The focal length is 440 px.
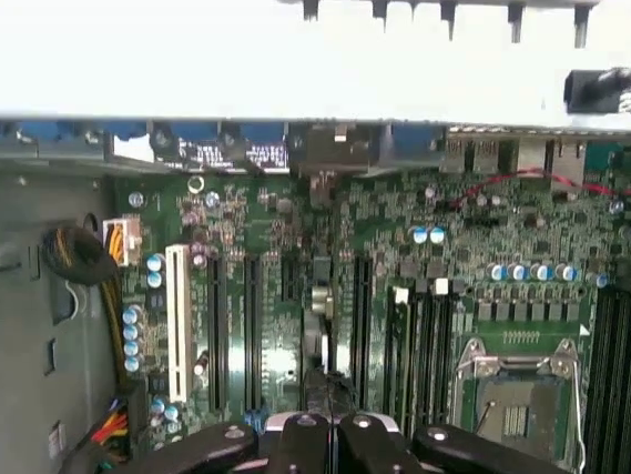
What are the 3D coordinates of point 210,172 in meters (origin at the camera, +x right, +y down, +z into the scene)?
(-0.057, -0.035, 0.238)

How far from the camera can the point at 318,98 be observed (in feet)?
0.297

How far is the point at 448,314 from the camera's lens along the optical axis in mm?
249

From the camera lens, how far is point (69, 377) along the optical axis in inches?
7.86

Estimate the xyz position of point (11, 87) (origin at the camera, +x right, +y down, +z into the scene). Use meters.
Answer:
(-0.061, -0.030, 0.087)

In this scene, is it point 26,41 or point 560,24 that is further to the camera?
point 560,24

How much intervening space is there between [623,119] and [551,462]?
245 millimetres

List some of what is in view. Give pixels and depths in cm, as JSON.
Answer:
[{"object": "motherboard", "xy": [284, 302], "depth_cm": 24.7}]

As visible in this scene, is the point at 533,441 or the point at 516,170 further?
the point at 533,441

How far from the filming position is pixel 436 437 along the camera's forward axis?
99 mm

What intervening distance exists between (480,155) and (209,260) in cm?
15.5

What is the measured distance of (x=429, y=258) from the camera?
0.817ft

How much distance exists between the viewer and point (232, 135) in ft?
0.426

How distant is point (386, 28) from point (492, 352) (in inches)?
7.82

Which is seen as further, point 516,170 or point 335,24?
point 335,24

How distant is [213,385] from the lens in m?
0.247

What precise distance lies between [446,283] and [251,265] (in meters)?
0.106

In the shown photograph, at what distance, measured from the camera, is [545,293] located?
25.3cm
